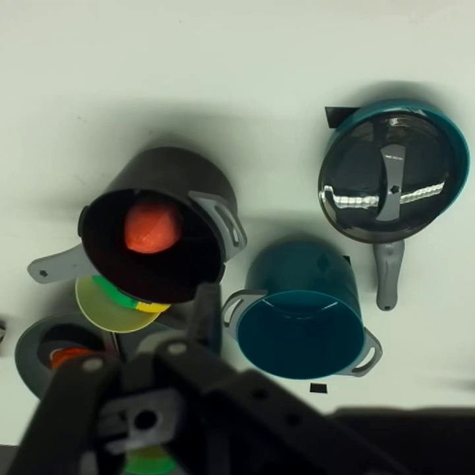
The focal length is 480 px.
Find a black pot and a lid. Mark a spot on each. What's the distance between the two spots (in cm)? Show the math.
Black pot: pixel (166, 172), depth ≈ 36.2 cm
Lid: pixel (395, 167), depth ≈ 37.6 cm
Difference in the image plane ≈ 17.5 cm
Depth difference = 37.6 - 36.2 = 1.4 cm
Distance = √(difference in the image plane² + depth difference²) = √(17.5² + 1.4²) = 17.6 cm
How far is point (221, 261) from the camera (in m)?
0.372
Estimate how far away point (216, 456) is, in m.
0.099
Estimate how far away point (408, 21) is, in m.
0.341
